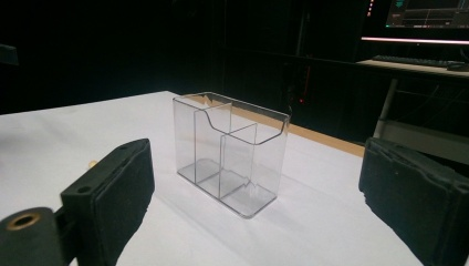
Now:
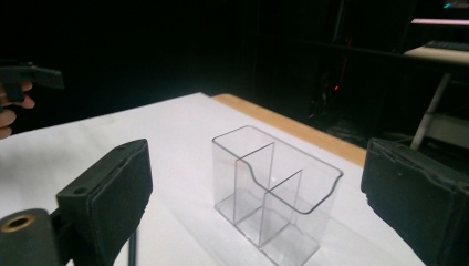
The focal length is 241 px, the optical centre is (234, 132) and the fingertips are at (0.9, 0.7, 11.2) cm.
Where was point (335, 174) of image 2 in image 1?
[285, 118]
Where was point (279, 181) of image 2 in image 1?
[236, 128]
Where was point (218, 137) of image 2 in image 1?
[179, 97]
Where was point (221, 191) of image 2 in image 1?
[183, 160]
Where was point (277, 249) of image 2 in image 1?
[236, 201]
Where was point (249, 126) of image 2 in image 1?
[209, 94]
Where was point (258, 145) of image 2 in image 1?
[217, 104]
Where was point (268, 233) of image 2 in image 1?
[227, 189]
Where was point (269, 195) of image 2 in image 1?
[225, 137]
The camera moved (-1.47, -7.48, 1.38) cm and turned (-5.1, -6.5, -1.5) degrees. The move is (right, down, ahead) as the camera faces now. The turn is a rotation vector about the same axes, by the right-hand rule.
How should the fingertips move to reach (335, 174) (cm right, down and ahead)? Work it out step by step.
Match in image 1: (285, 118)
Lens distortion: small
With the camera's turn undone = (285, 118) rotated by (5.1, 6.5, 1.5) degrees = (316, 97)
Disparity in y = 97 − 174 = -77 px
Pixels from centre = 97 − 132 = -35 px
Depth = (focal length × move down − pixels from centre × move ahead) / disparity = (241 × (-7.48) − (-35) × 1.38) / (-77) = (-1802.68 − (-48.3)) / (-77) = -1754.38 / (-77) = 22.8 cm
Right of the camera = (x − centre x) × depth / focal length = (335 − 234) × 22.8 / 241 = 9.6 cm
Down from the camera = (y − centre y) × depth / focal length = (174 − 132) × 22.8 / 241 = 4.0 cm
From the fingertips = (right, down, depth) − fingertips = (9.6, 4.0, 22.8) − (0.9, 0.7, 11.2) = (8.7, 3.3, 11.6) cm
Is that point where the fingertips would close? no
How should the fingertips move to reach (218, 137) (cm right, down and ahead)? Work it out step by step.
Match in image 1: (179, 97)
Lens distortion: small
With the camera's turn undone = (179, 97) rotated by (5.1, 6.5, 1.5) degrees = (208, 75)
Disparity in y = 75 − 137 = -62 px
Pixels from centre = 75 − 132 = -57 px
Depth = (focal length × move down − pixels from centre × move ahead) / disparity = (241 × (-7.48) − (-57) × 1.38) / (-62) = (-1802.68 − (-78.66)) / (-62) = -1724.02 / (-62) = 27.8 cm
Right of the camera = (x − centre x) × depth / focal length = (218 − 234) × 27.8 / 241 = -1.8 cm
Down from the camera = (y − centre y) × depth / focal length = (137 − 132) × 27.8 / 241 = 0.6 cm
From the fingertips = (right, down, depth) − fingertips = (-1.8, 0.6, 27.8) − (0.9, 0.7, 11.2) = (-2.7, -0.1, 16.6) cm
Is that point where the fingertips would close? no
